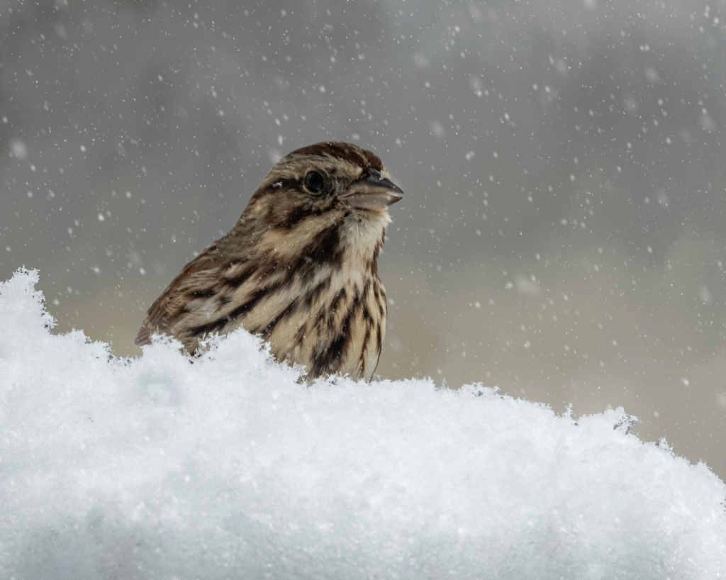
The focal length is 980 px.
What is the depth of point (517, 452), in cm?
13.3
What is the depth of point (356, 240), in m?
0.215
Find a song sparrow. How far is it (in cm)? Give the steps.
Pixel: (295, 266)
Endpoints: (190, 353), (388, 181)
Size in pixels = sqrt((388 - 190)**2 + (353 - 181)**2) = 262 px
Real size ~ 5.8 cm
Distance from the camera = focal length * real size / size in pixels = 980 * 5.8 / 262 = 21.7 cm
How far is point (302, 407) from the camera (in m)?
0.137
